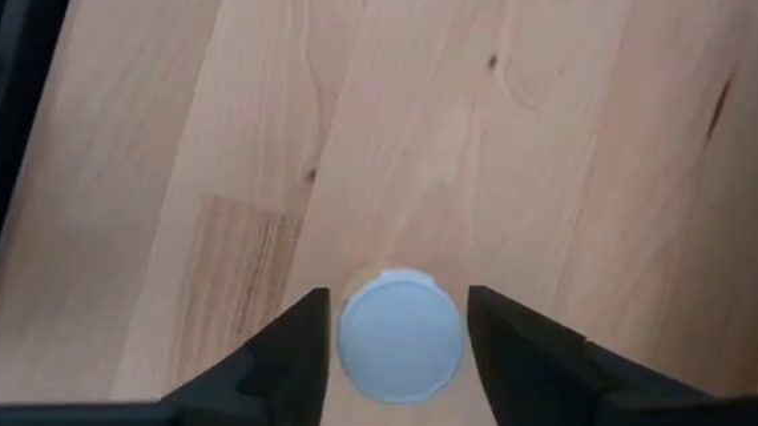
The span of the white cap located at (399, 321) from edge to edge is 2.5 cm.
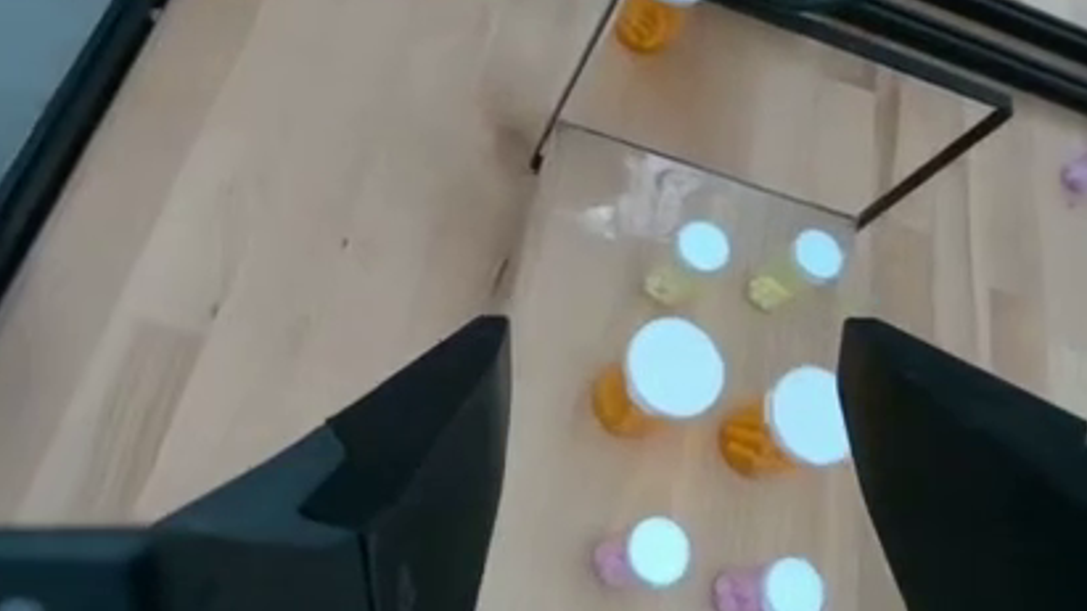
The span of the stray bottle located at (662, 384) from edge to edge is 3.9 cm.
